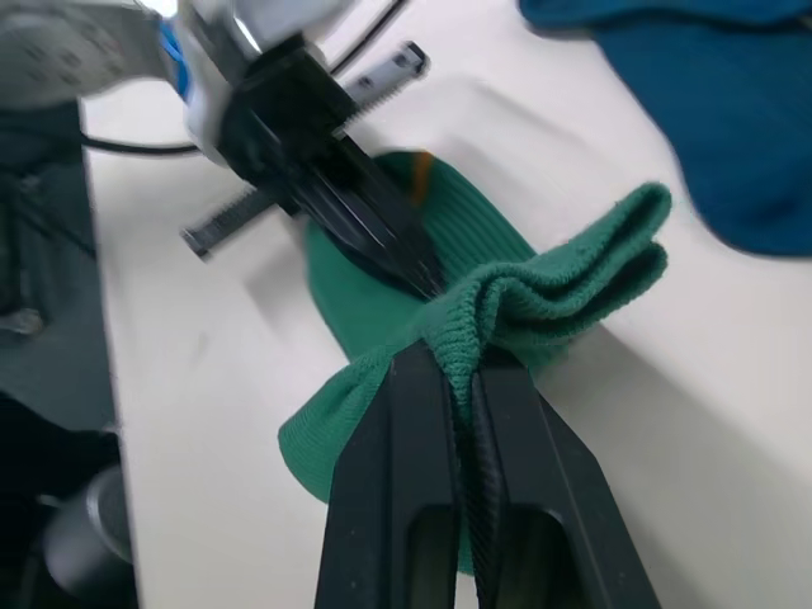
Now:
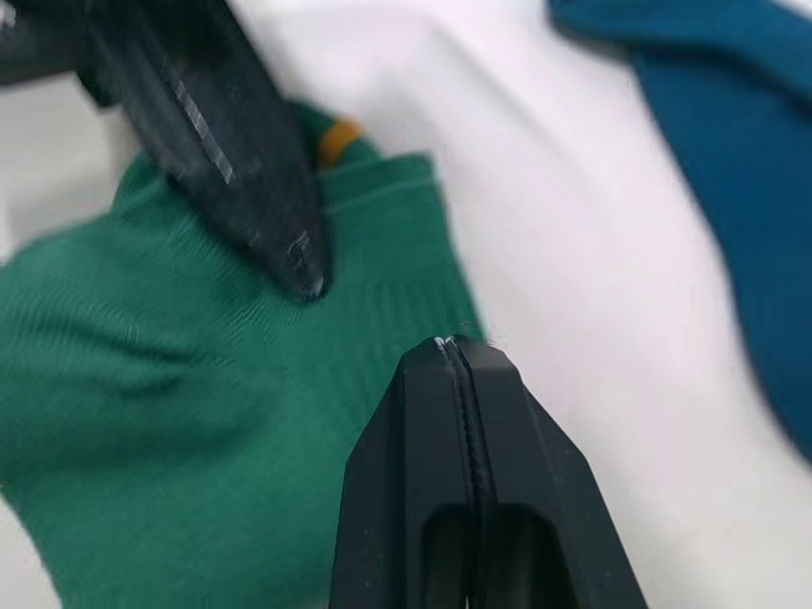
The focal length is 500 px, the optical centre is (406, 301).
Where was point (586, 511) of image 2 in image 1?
on the gripper
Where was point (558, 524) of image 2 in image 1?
on the gripper
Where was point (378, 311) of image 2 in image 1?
[485, 256]
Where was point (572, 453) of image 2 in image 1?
on the gripper
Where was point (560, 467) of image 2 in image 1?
on the gripper
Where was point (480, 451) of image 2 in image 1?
on the gripper
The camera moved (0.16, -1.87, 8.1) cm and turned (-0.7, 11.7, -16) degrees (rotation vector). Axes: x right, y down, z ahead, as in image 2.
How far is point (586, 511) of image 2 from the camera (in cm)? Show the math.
Same point in image 1: it moves with the camera, so can't triangulate
Estimated depth ≈ 5.9 cm
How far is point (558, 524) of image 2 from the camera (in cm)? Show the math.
Same point in image 1: it moves with the camera, so can't triangulate
Estimated depth ≈ 5.6 cm
